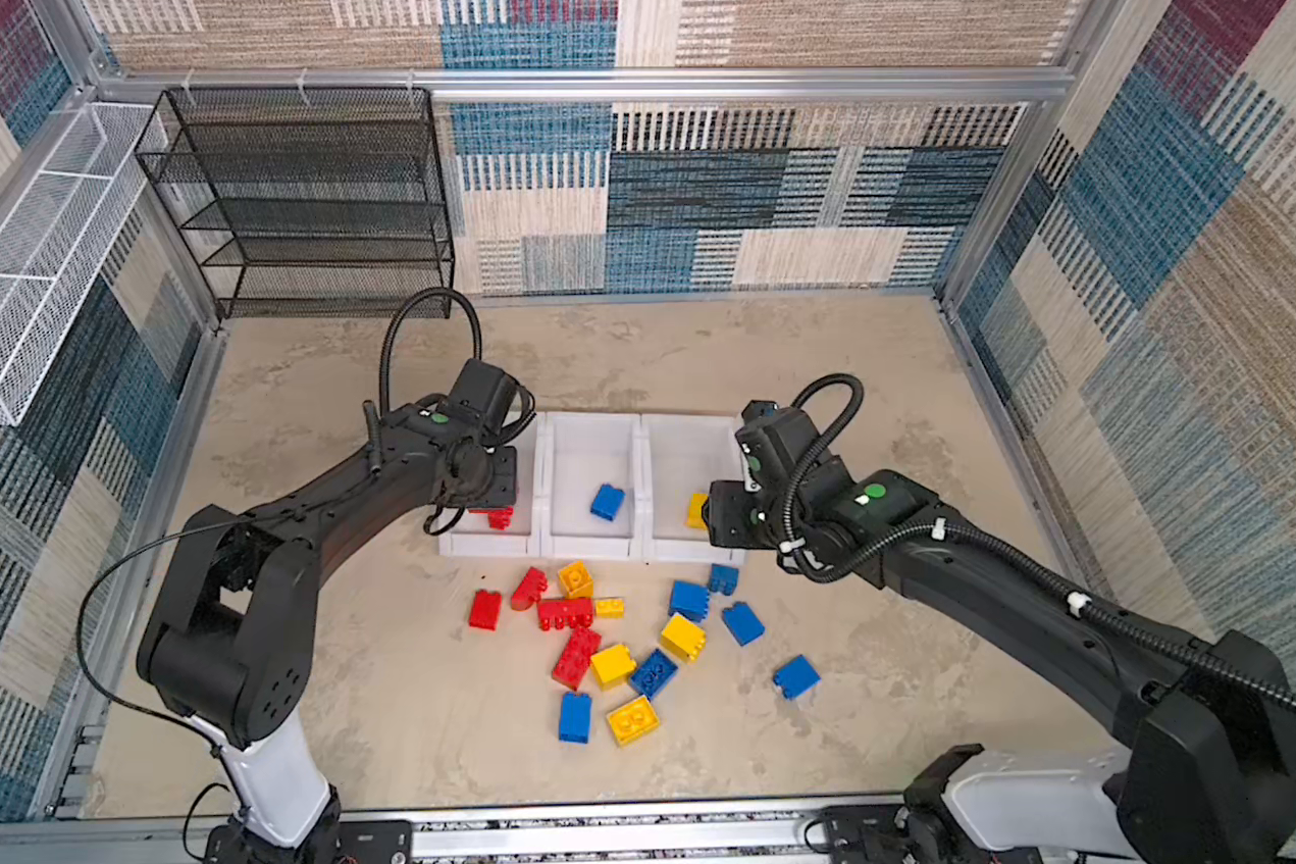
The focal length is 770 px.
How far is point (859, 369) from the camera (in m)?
1.138
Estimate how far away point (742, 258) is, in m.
1.226
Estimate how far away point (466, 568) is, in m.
0.946
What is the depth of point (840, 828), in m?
0.761
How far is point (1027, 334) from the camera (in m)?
1.083
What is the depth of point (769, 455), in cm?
66.1
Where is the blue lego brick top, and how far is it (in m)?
(722, 579), 0.907 m
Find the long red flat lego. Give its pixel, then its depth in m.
(579, 611), 0.880 m
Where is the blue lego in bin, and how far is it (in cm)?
(608, 500), 99.7 cm
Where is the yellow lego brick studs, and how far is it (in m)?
(577, 582), 0.894 m
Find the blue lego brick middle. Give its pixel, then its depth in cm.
(743, 626), 89.3 cm
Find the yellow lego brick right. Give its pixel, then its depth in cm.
(681, 634), 86.6 cm
